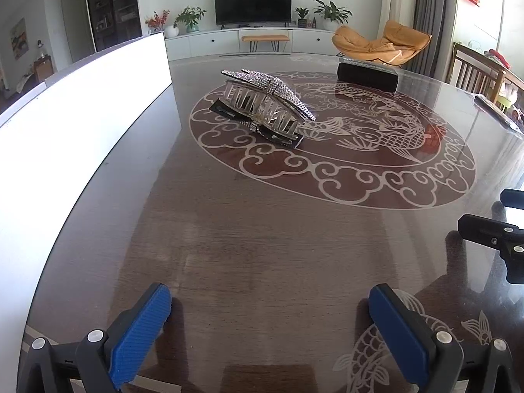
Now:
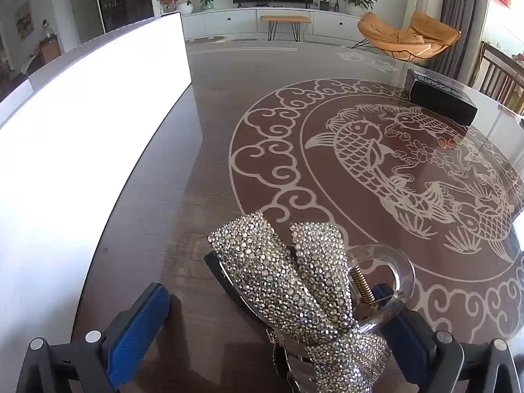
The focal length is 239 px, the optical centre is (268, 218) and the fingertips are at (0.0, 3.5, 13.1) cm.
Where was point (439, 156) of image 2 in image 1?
[349, 106]
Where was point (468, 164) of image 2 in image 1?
[381, 110]
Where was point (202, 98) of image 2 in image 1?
[177, 91]
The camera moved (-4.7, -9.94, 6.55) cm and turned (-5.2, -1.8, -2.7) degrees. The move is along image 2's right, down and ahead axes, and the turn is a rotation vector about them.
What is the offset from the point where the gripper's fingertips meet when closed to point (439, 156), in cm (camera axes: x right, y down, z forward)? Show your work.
Match in image 1: (349, 106)
Lens distortion: too large to triangulate
Estimated depth ≈ 18.0 cm
Right of the camera ≈ 16.4 cm
Down from the camera ≈ -5.9 cm
Offset = (right, down, depth) − fingertips = (16.4, -5.9, 18.0) − (0.0, 3.5, 13.1) = (16.4, -9.4, 4.9) cm
Would closing now pinch that exact spot? no
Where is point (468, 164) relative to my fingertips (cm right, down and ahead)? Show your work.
Match in image 1: (381, 110)
Lens distortion: too large to triangulate
Estimated depth ≈ 17.7 cm
Right of the camera ≈ 20.8 cm
Down from the camera ≈ -5.6 cm
Offset = (right, down, depth) − fingertips = (20.8, -5.6, 17.7) − (0.0, 3.5, 13.1) = (20.8, -9.1, 4.6) cm
Would closing now pinch that exact spot? no
